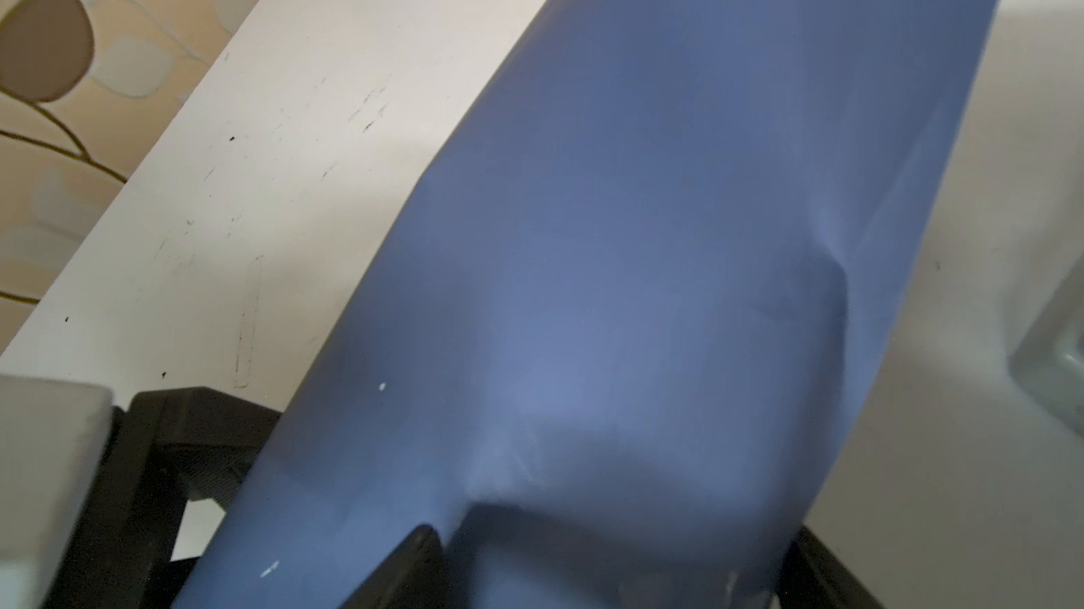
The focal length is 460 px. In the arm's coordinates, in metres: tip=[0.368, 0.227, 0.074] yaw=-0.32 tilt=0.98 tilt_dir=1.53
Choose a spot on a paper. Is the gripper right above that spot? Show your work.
Paper: pixel (760, 95)
Going straight down, the gripper lands at: (680, 543)
Gap right in the picture ≈ 0.045 m
Gap up in the picture ≈ 0.081 m
Picture right, in the arm's axes = (cos(yaw), sin(yaw)) = (cos(-0.32), sin(-0.32)) = (0.949, -0.315)
Picture up, in the arm's axes = (-sin(yaw), cos(yaw)) = (0.315, 0.949)
Move = gap right · picture right + gap up · picture up = 0.045 · (0.949, -0.315) + 0.081 · (0.315, 0.949) = (0.068, 0.063) m
Target = tip + move = (0.368, 0.227) + (0.068, 0.063) = (0.436, 0.290) m
Distance to move = √(0.068² + 0.063²) = 0.093 m
Lined up (within 0.02 m)? 0.093 ≥ 0.02, so no
